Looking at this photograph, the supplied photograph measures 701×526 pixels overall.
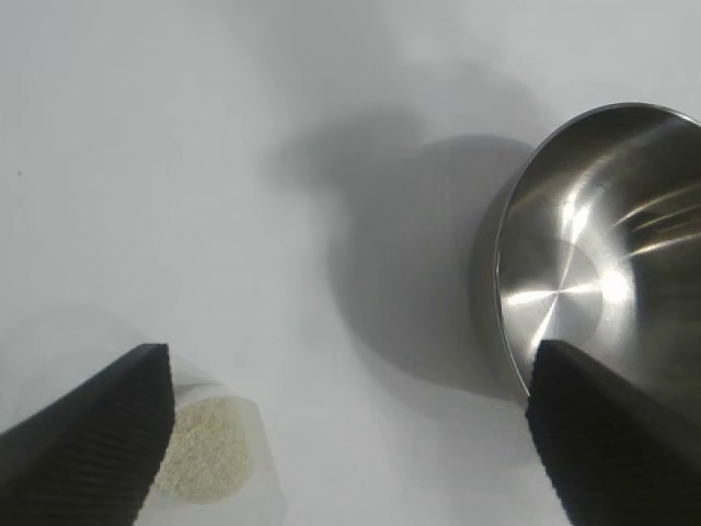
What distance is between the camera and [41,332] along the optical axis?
0.31 metres

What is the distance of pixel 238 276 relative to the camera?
337 mm

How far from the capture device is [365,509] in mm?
350

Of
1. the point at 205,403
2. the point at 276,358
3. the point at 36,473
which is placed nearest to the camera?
the point at 36,473

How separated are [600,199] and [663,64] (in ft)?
0.46

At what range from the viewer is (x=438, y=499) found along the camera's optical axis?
0.36 meters

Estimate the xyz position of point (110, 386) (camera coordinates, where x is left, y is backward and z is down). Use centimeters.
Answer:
(4.2, -9.9, 2.4)

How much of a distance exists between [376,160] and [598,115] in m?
0.13

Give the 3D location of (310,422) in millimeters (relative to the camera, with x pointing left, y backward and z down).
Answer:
(27, -343, 105)

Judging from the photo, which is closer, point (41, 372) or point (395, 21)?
point (41, 372)

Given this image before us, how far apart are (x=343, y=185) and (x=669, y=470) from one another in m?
0.29

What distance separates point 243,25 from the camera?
35.0 centimetres

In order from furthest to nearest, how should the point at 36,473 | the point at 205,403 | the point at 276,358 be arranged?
the point at 276,358 > the point at 205,403 > the point at 36,473

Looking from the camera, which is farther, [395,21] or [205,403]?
[395,21]

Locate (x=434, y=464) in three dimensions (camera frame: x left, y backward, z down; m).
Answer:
(-0.050, -0.363, 0.137)

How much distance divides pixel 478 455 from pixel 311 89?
26.0cm

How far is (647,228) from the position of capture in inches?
14.78

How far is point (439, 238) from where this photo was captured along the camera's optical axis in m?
0.37

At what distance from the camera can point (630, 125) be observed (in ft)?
1.04

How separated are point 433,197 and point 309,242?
0.285 feet

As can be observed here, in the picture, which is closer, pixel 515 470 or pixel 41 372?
pixel 41 372

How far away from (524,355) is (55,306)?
28.1 centimetres

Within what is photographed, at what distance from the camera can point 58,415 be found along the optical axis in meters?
0.09
